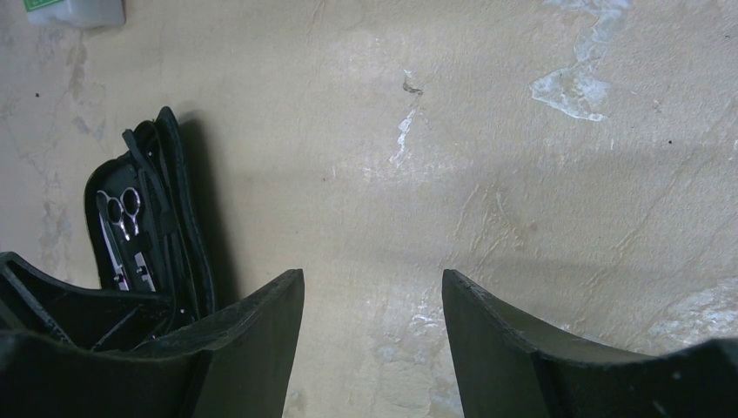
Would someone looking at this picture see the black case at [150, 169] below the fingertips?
No.

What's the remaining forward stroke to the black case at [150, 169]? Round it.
Looks like 13cm.

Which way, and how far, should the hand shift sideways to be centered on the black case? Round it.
Just about 16cm to the left.

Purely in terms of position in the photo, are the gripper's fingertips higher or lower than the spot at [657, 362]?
In the photo, the gripper's fingertips appear higher than the spot at [657, 362].

